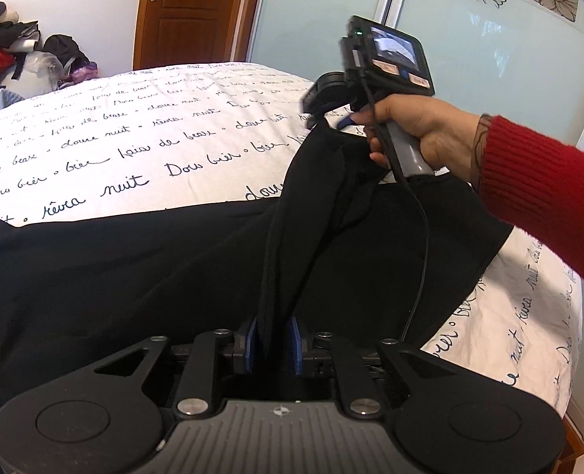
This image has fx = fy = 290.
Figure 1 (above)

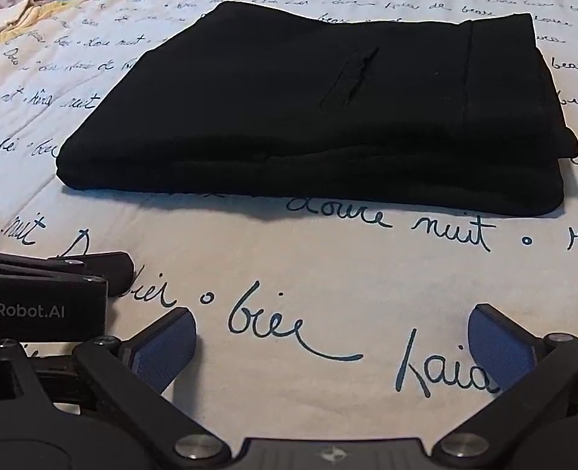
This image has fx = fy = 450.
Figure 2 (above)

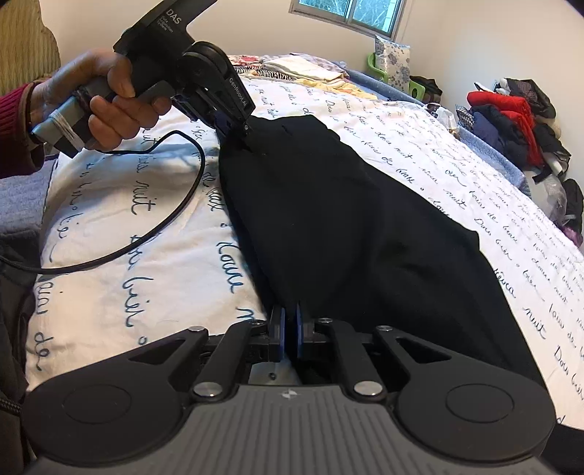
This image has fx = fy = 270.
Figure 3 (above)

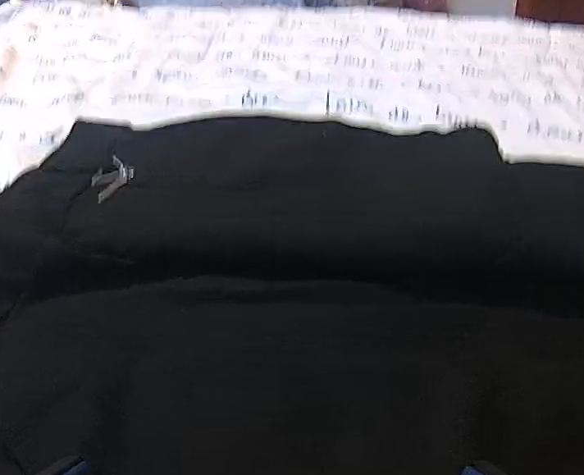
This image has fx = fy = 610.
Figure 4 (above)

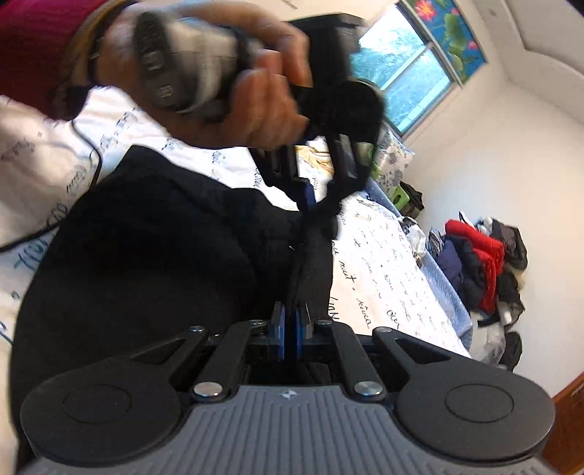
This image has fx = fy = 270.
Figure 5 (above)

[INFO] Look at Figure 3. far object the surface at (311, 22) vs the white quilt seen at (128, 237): The surface at (311, 22).
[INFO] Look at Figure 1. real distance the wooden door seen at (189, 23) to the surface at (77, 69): 40.6 inches.
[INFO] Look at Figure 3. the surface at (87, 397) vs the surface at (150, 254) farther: The surface at (150, 254).
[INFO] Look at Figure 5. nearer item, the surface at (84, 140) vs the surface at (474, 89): The surface at (84, 140).
